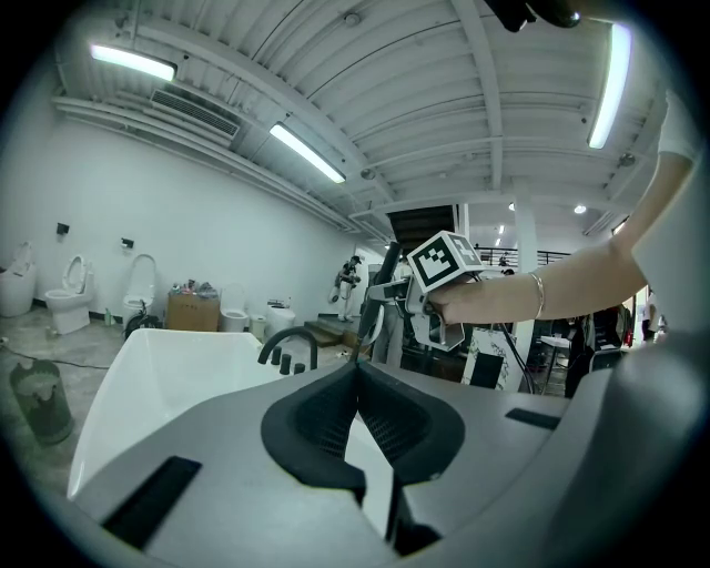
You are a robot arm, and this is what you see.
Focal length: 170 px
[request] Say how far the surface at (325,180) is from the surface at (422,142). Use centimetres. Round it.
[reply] Best guess: 218 centimetres.
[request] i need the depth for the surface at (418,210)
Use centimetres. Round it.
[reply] Its depth is about 374 centimetres.
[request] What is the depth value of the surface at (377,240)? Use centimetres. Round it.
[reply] The depth is 627 centimetres.
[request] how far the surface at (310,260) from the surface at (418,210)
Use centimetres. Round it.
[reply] About 305 centimetres, straight-line.
